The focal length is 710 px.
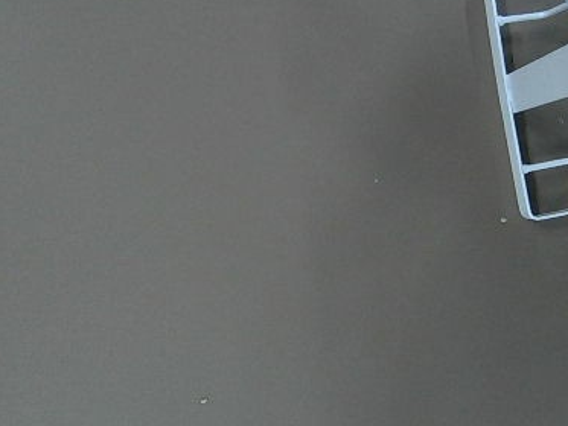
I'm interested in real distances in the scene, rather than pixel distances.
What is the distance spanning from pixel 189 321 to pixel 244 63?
138mm

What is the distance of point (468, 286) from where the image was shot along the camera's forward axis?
0.370 m

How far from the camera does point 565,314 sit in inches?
14.55

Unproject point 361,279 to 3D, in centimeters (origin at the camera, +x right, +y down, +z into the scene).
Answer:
(4.1, 3.5, 37.2)

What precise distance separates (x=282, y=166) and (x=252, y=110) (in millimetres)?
33

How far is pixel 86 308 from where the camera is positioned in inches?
14.77

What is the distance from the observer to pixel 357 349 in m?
0.373

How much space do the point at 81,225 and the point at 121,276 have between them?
3.3cm

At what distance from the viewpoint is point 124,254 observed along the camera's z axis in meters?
0.374

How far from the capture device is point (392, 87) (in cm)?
36.8

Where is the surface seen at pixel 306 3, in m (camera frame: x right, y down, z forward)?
(0.012, -0.109, 0.367)

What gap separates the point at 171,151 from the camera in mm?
371

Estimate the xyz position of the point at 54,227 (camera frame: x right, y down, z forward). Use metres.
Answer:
(-0.118, 0.007, 0.374)

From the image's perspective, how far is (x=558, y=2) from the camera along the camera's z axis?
365 mm

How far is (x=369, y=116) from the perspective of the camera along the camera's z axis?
14.51 inches

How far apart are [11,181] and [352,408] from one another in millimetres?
212

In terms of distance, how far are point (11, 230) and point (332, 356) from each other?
7.00 inches

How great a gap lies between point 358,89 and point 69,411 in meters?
0.225
